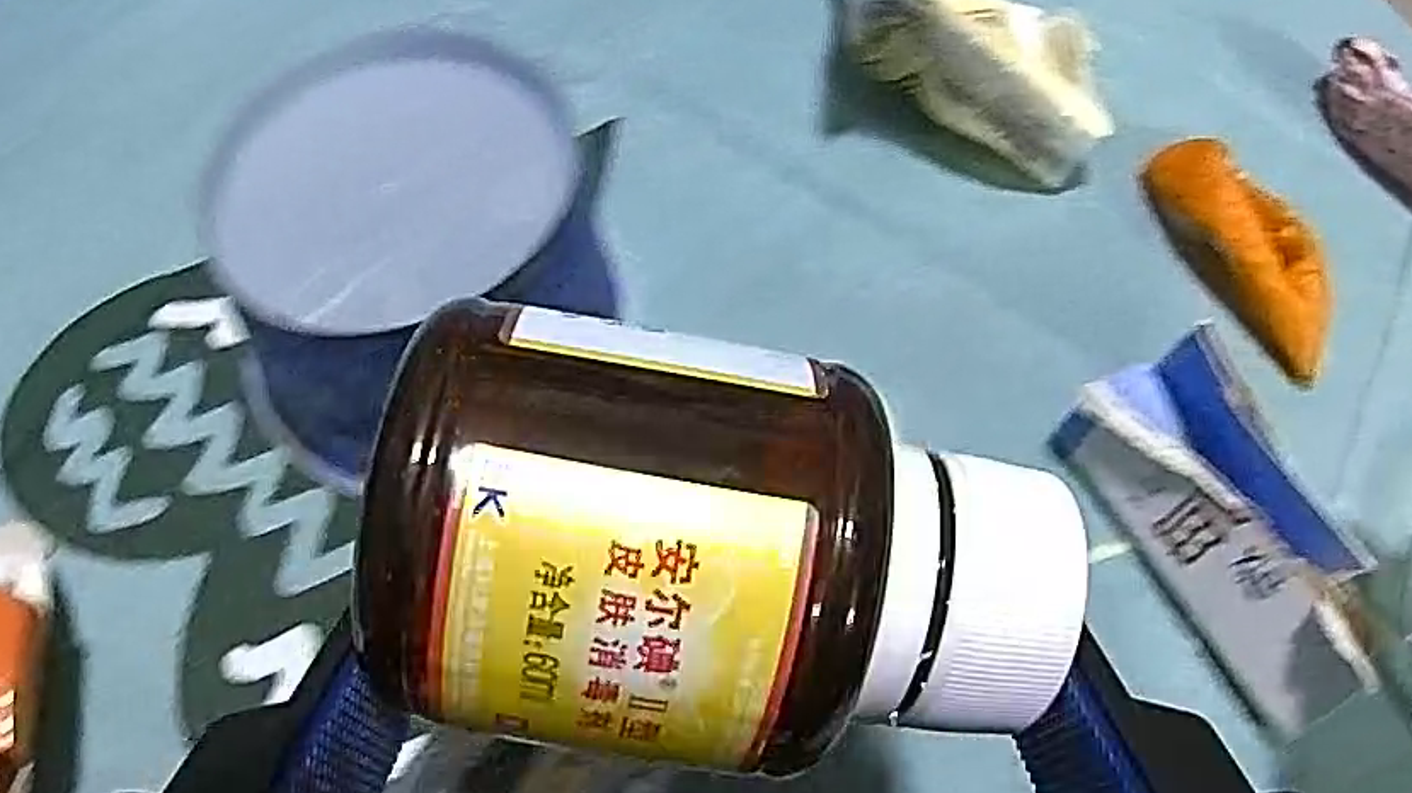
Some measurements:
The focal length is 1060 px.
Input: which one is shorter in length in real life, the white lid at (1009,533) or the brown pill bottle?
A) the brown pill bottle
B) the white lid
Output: B
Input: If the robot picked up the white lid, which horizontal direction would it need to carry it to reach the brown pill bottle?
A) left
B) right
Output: A
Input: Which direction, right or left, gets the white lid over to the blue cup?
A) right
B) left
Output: B
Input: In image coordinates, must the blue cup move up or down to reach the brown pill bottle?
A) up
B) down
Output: B
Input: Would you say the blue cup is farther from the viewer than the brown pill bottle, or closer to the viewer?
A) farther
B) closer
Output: A
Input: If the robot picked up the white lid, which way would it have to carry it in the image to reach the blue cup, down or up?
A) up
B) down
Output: A
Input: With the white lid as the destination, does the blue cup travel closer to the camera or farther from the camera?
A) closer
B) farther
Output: A
